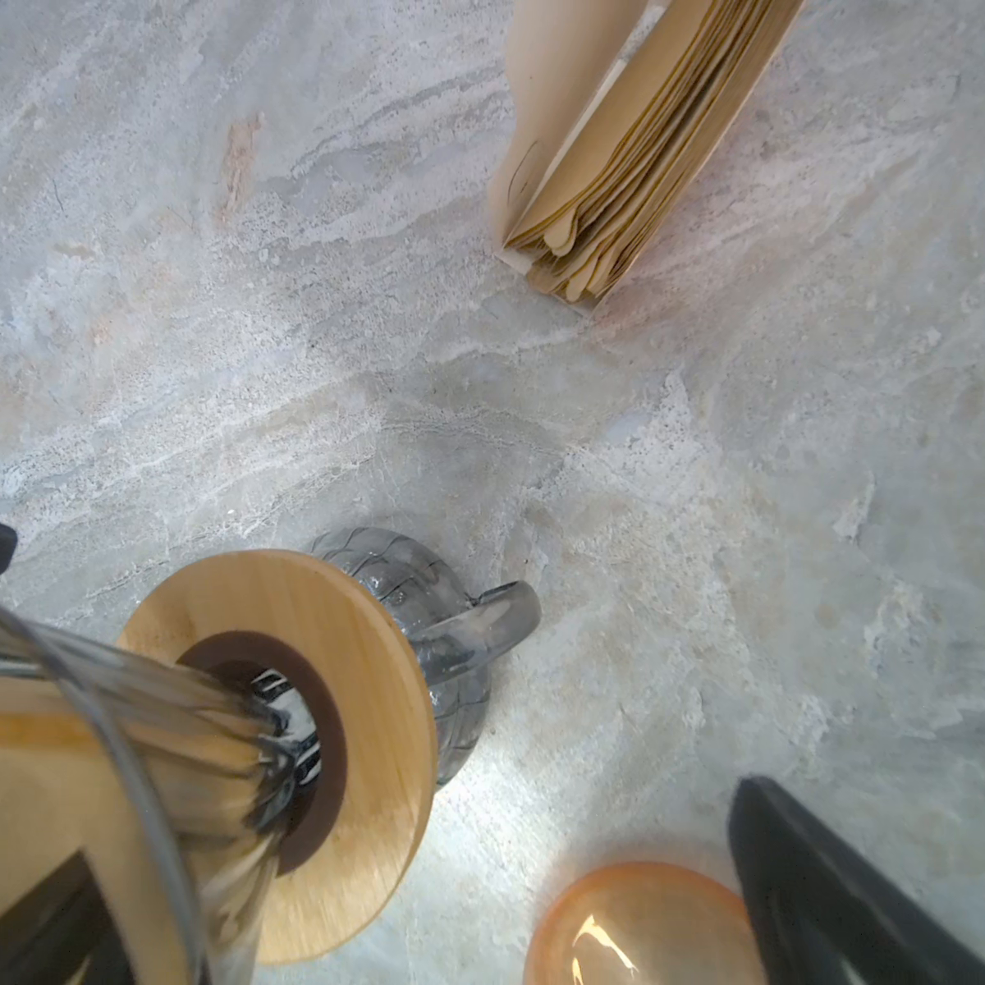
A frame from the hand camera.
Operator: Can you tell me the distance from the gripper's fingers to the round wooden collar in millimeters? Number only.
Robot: 77
